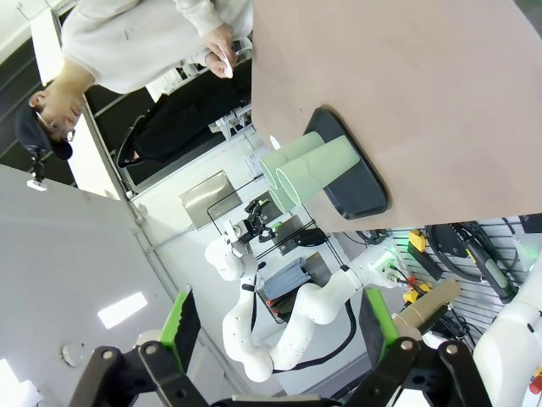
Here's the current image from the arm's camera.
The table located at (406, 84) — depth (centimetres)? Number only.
35.7

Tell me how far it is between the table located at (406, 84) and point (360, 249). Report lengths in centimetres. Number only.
364.4

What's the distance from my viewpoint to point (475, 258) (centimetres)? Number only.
55.7

